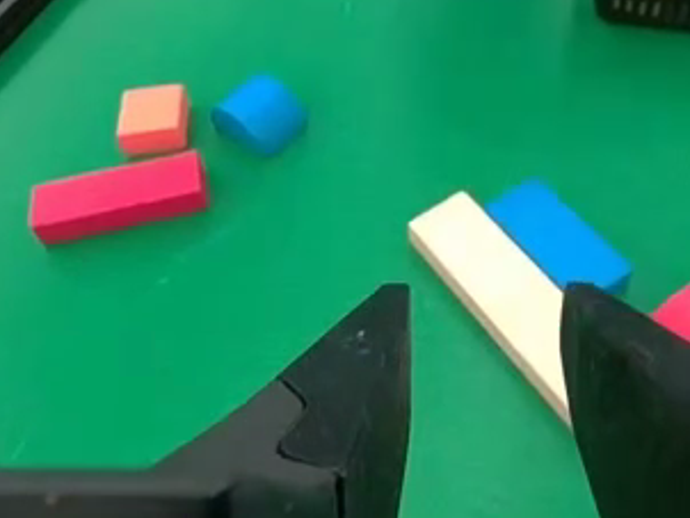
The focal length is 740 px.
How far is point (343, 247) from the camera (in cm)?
32.2
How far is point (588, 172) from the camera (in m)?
0.339
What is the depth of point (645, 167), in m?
0.338
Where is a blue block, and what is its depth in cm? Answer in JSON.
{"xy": [556, 238], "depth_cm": 30.1}
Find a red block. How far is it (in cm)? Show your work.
Pixel: (119, 197)
Edges: (31, 217), (204, 178)
Apparent size = √((204 − 31)² + (217 − 178)²) = 177 px
Actual size ≈ 7.8 cm
Depth = focal length × actual size / apparent size = 740 × 7.8 / 177 = 32.6 cm
